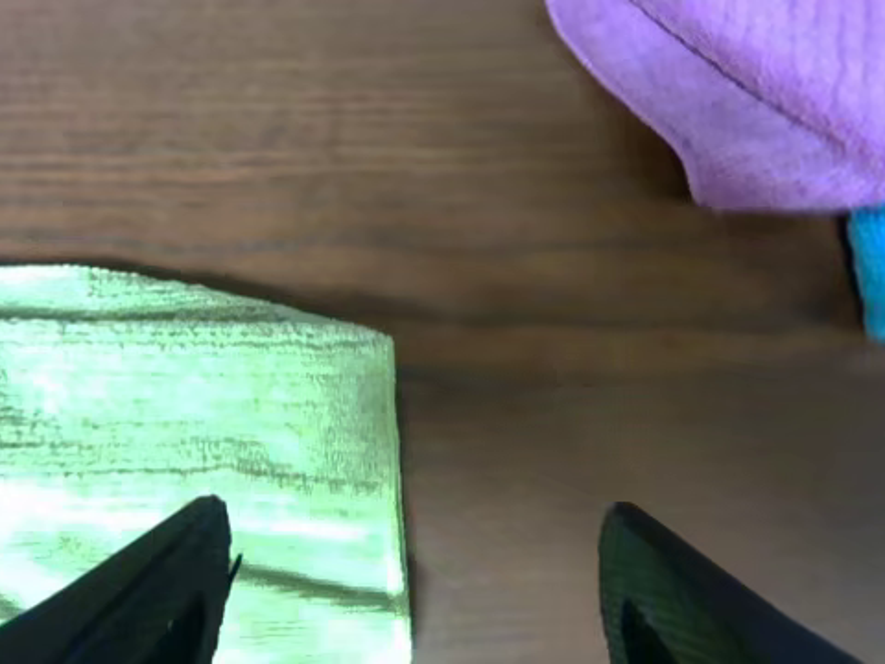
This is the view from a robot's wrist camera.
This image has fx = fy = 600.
How far should I advance the hand so its fingertips are level with the cloth seen at (61, 397)? Round it. Tell me briefly. 9 cm or so.
Relative to where the hand is now, is the cloth seen at (61, 397) left or right? Tell me briefly. left
